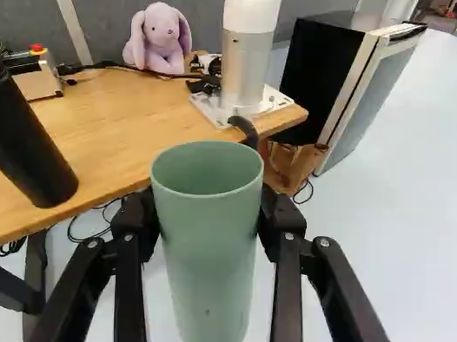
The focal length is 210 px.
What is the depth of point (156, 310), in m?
0.776
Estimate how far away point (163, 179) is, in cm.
14.5
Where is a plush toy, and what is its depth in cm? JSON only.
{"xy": [159, 42], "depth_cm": 64.7}
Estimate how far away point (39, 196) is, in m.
0.316
